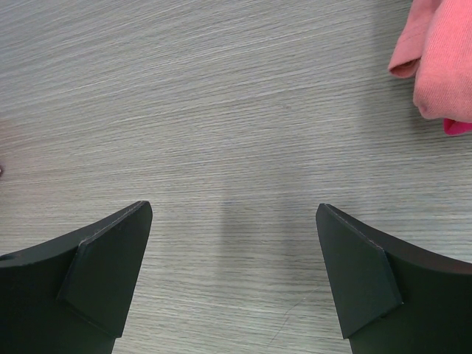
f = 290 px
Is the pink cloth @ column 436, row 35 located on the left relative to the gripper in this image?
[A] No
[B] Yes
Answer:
[A] No
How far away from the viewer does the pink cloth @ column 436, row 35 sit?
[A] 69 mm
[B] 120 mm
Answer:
[B] 120 mm
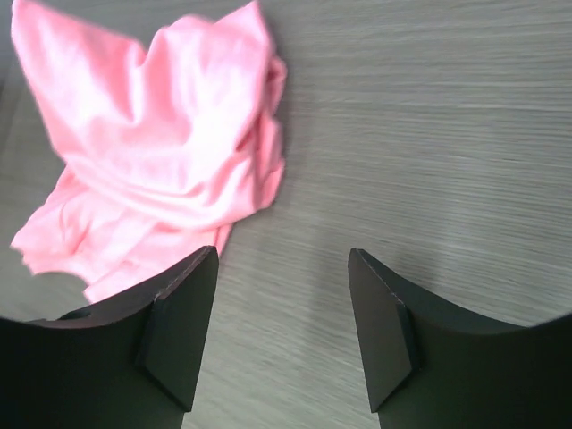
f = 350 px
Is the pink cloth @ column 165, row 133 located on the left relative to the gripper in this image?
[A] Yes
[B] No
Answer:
[A] Yes
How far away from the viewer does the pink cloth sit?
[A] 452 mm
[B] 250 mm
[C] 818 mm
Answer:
[B] 250 mm
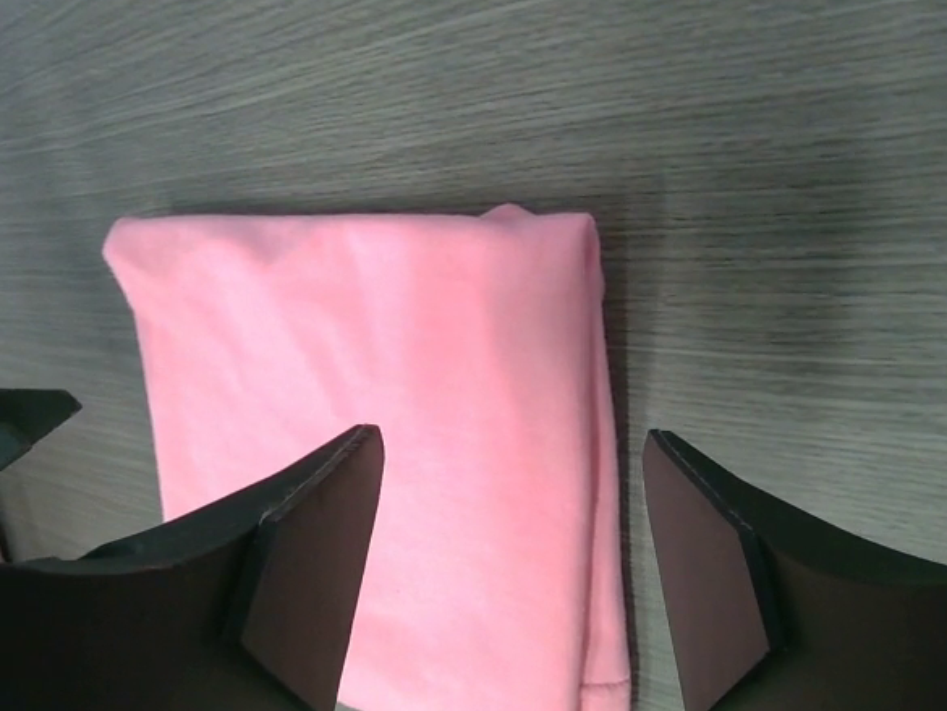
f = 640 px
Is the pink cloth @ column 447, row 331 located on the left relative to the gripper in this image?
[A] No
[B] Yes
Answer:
[B] Yes
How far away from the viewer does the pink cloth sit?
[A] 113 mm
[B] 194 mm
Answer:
[B] 194 mm
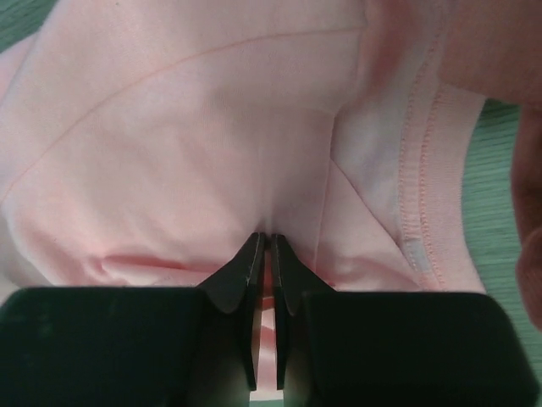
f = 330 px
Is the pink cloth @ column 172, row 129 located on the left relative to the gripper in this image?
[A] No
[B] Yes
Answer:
[B] Yes
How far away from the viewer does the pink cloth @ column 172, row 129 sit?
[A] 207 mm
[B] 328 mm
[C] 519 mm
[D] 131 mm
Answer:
[D] 131 mm
